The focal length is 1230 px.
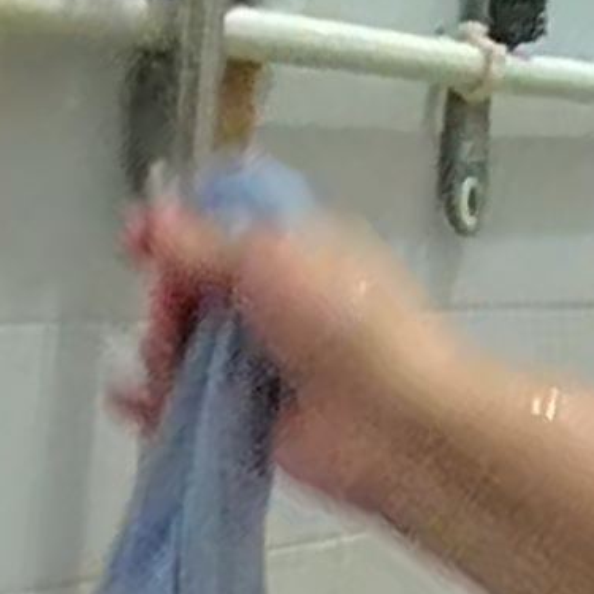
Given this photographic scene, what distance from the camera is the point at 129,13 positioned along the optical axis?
1.947 feet

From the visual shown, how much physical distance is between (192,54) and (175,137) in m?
0.041

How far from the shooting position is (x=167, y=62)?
59.5 cm

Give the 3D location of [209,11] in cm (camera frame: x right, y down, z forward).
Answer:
(-4.1, -13.3, 57.9)

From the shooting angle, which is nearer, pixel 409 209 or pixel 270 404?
pixel 270 404

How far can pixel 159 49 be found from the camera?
0.594 meters

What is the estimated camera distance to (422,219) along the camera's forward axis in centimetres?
80.8

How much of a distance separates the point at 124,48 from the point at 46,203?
0.084m

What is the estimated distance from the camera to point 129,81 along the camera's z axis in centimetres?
60.4

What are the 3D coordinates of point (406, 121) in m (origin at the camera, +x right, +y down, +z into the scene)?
(0.068, -0.109, 0.770)

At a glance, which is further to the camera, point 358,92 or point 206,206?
point 358,92

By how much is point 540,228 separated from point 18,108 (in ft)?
1.582

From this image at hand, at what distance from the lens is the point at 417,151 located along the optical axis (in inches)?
30.79

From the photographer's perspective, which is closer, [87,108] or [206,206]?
[206,206]

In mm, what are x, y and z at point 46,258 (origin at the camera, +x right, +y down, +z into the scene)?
(-126, -19, 617)

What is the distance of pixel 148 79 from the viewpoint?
1.977 ft

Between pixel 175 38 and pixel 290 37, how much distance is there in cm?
9.0

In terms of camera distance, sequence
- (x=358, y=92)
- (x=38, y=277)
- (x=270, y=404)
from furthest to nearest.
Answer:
(x=358, y=92) → (x=38, y=277) → (x=270, y=404)

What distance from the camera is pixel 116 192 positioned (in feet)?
2.034

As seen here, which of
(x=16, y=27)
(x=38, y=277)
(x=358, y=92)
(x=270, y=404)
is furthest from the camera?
(x=358, y=92)

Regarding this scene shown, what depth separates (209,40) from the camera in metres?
0.585

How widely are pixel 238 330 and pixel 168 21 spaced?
0.277 metres
